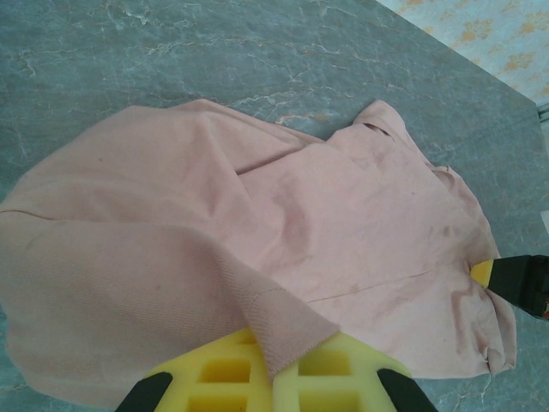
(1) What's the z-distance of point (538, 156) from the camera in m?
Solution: The camera is 0.680 m from point (538, 156).
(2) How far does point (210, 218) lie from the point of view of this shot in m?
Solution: Its depth is about 0.252 m.
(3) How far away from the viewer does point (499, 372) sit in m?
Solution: That's 0.435 m.
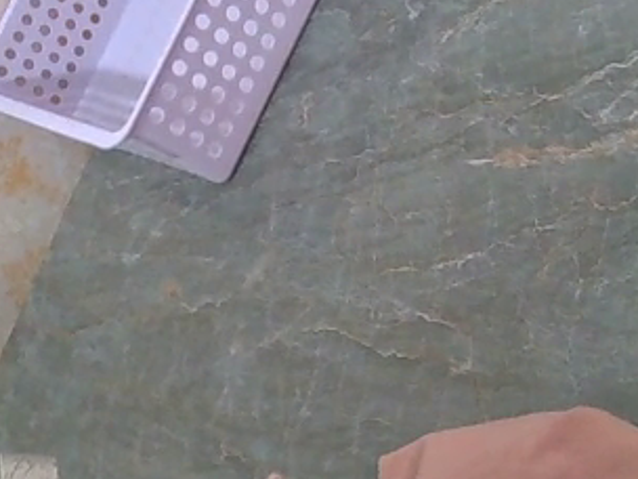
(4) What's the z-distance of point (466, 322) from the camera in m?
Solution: The camera is 0.366 m from point (466, 322).
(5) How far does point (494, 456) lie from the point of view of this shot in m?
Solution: Its depth is about 0.284 m.
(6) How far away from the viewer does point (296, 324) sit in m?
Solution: That's 0.436 m.
